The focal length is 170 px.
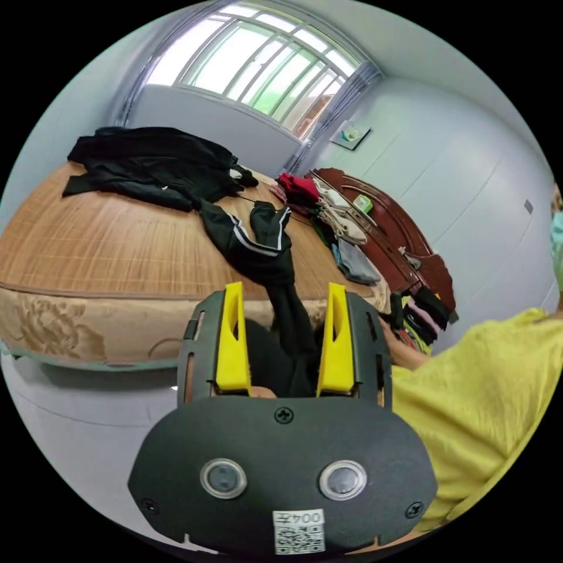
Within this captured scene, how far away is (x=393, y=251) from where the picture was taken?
4.188 feet

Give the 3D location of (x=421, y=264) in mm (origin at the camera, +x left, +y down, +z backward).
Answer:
(-1214, -195, -1161)

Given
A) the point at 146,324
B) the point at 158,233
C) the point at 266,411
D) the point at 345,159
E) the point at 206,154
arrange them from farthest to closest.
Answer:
1. the point at 345,159
2. the point at 206,154
3. the point at 158,233
4. the point at 146,324
5. the point at 266,411

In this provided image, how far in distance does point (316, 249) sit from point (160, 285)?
88.8cm

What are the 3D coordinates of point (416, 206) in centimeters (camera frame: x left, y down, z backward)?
(-133.8, -81.8, -124.0)

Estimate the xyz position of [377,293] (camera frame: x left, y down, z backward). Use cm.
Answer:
(-68.8, 4.9, -112.2)

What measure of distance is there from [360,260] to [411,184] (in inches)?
47.25

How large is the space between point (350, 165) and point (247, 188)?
5.726ft

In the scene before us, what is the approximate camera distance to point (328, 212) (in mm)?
1251

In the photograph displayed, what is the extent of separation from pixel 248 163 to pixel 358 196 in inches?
67.74

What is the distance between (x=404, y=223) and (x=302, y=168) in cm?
213.5

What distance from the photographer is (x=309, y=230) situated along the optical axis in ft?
4.017

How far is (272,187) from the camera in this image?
138.3 cm

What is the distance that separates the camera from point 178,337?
0.307m

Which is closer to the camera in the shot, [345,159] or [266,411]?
[266,411]

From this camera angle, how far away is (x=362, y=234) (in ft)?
3.987

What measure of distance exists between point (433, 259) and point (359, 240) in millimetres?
729

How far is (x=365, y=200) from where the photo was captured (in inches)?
62.23

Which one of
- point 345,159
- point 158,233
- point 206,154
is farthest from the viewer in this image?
point 345,159

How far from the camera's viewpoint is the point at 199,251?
1.500 feet

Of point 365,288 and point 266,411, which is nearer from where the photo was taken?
point 266,411

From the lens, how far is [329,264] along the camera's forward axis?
996mm

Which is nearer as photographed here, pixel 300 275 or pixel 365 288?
pixel 300 275
